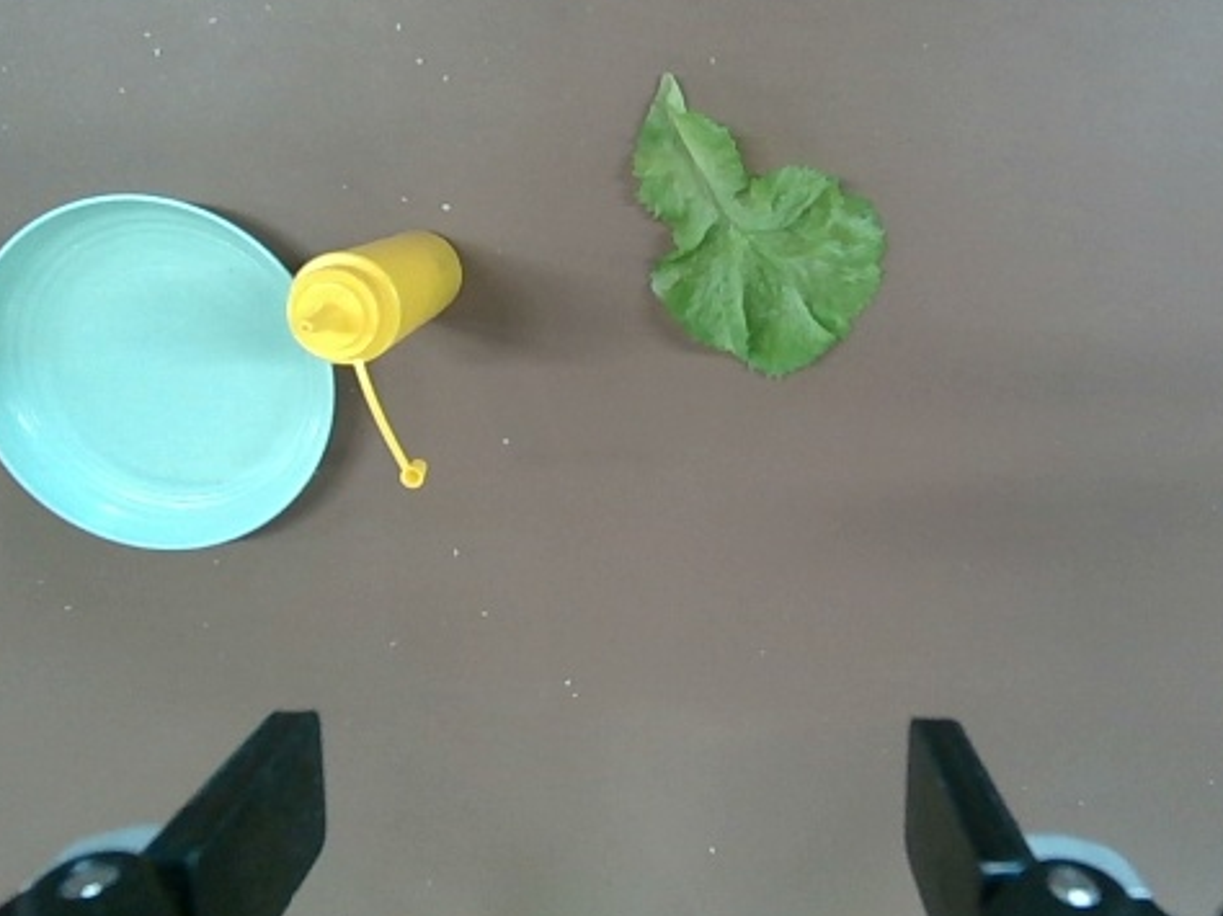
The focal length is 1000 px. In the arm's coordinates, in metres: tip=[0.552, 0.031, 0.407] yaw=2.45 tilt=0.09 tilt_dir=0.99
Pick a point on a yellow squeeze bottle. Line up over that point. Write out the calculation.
Yellow squeeze bottle: pixel (359, 298)
Where the gripper would land: (656, 336)
Gap right in the image ≈ -0.117 m
Gap up in the image ≈ 0.043 m
Image right, in the arm's axes = (cos(yaw), sin(yaw)) = (cos(2.45), sin(2.45)) = (-0.770, 0.638)
Image up, in the arm's axes = (-sin(yaw), cos(yaw)) = (-0.638, -0.770)
Move = gap right * image right + gap up * image up = -0.117 * (-0.770, 0.638) + 0.043 * (-0.638, -0.770) = (0.063, -0.108) m
Target = tip + move = (0.552, 0.031) + (0.063, -0.108) = (0.615, -0.077) m
Length of the move = sqrt(0.063^2 + (-0.108)^2) = 0.125 m
Lined up before the move (within 0.02 m)? 0.125 >= 0.02, so no
